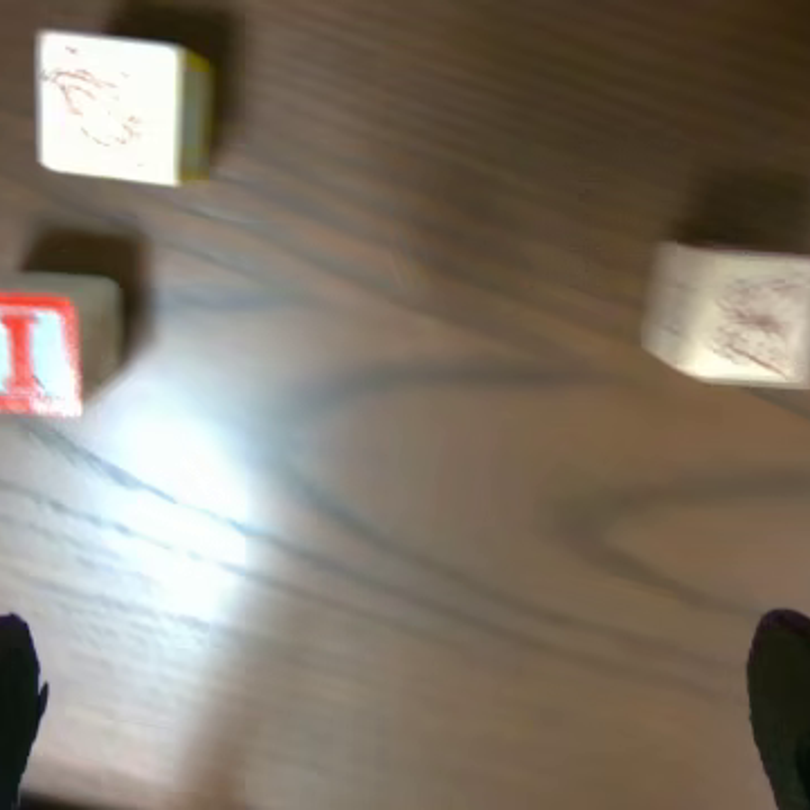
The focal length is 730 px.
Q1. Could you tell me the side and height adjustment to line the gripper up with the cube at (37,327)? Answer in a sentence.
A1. Go 3 inches to the left and 1 inch up.

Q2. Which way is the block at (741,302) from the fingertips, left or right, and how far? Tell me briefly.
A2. Estimate: 3 inches to the right.

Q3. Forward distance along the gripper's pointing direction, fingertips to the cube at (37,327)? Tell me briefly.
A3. 4 inches in the pointing direction.

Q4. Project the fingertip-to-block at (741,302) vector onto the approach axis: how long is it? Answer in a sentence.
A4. The block at (741,302) is 4 inches ahead.

